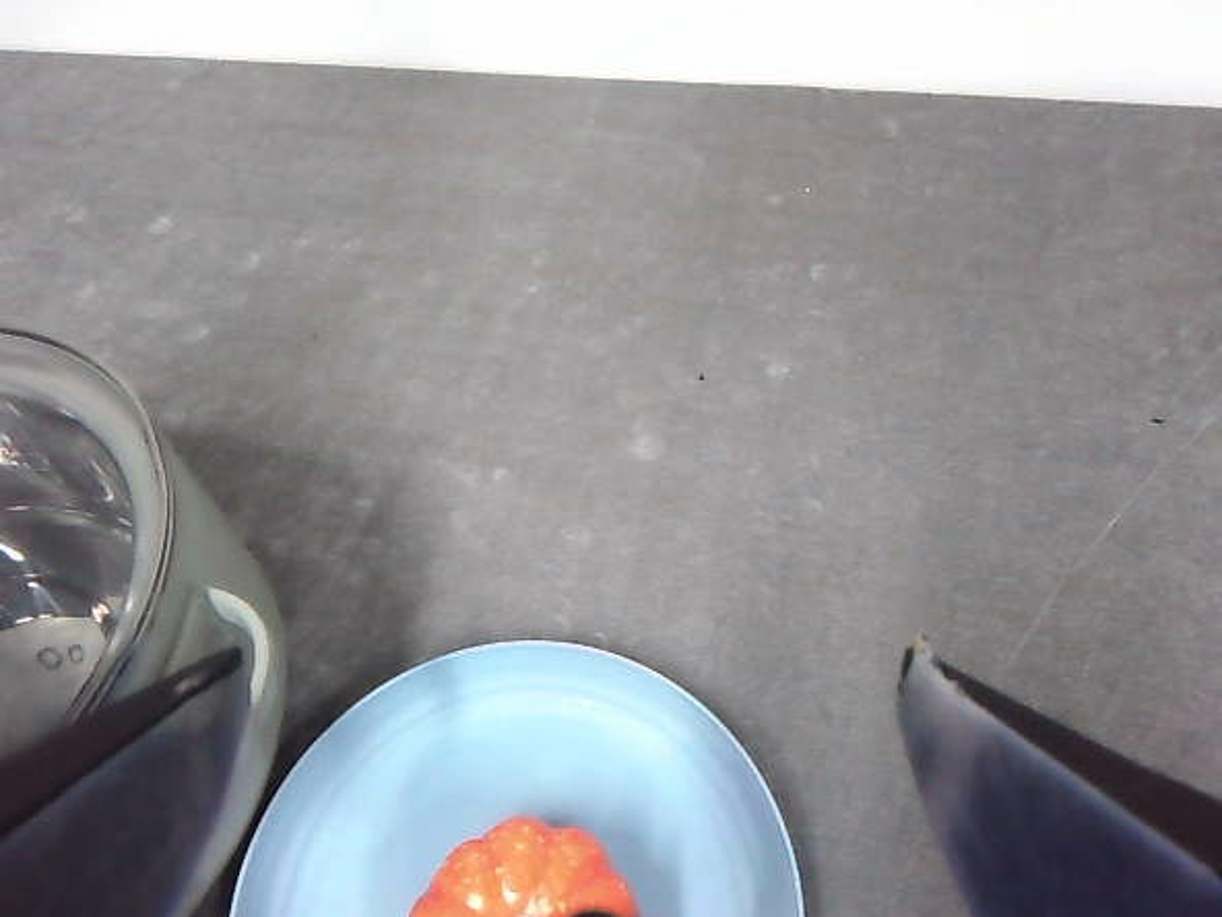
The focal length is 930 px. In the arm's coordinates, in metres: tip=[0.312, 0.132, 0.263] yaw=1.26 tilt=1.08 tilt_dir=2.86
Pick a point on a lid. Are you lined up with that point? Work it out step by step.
Lid: pixel (31, 465)
Where the gripper would land if lowered vertically: below the picture
Offset right in the picture: about -0.221 m
Offset up in the picture: about 0.177 m
Picture right, in the arm's axes = (cos(yaw), sin(yaw)) = (cos(1.26), sin(1.26)) = (0.306, 0.952)
Picture up, in the arm's axes = (-sin(yaw), cos(yaw)) = (-0.952, 0.306)
Move = offset right * picture right + offset up * picture up = -0.221 * (0.306, 0.952) + 0.177 * (-0.952, 0.306) = (-0.236, -0.156) m
New position = tip + move = (0.312, 0.132) + (-0.236, -0.156) = (0.076, -0.024) m
Distance to move = sqrt((-0.236)^2 + (-0.156)^2) = 0.283 m
Lined up (within 0.02 m)? 0.283 >= 0.02, so no
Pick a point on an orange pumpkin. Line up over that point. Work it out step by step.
Orange pumpkin: pixel (527, 876)
Where the gripper would land if lowered vertically: below the picture
Offset right in the picture: about -0.022 m
Offset up in the picture: about 0.034 m
Picture right, in the arm's axes = (cos(yaw), sin(yaw)) = (cos(1.26), sin(1.26)) = (0.306, 0.952)
Picture up, in the arm's axes = (-sin(yaw), cos(yaw)) = (-0.952, 0.306)
Move = offset right * picture right + offset up * picture up = -0.022 * (0.306, 0.952) + 0.034 * (-0.952, 0.306) = (-0.039, -0.011) m
New position = tip + move = (0.312, 0.132) + (-0.039, -0.011) = (0.273, 0.121) m
Distance to move = sqrt((-0.039)^2 + (-0.011)^2) = 0.041 m
Lined up before the move (within 0.02 m)? 0.041 >= 0.02, so no
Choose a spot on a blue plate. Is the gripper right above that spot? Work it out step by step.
Blue plate: pixel (554, 732)
Where the gripper would land if lowered vertically: below the picture
Offset right in the picture: about -0.019 m
Offset up in the picture: about 0.107 m
Picture right, in the arm's axes = (cos(yaw), sin(yaw)) = (cos(1.26), sin(1.26)) = (0.306, 0.952)
Picture up, in the arm's axes = (-sin(yaw), cos(yaw)) = (-0.952, 0.306)
Move = offset right * picture right + offset up * picture up = -0.019 * (0.306, 0.952) + 0.107 * (-0.952, 0.306) = (-0.108, 0.015) m
New position = tip + move = (0.312, 0.132) + (-0.108, 0.015) = (0.204, 0.147) m
Distance to move = sqrt((-0.108)^2 + 0.015^2) = 0.109 m
Lined up (within 0.02 m)? 0.109 >= 0.02, so no
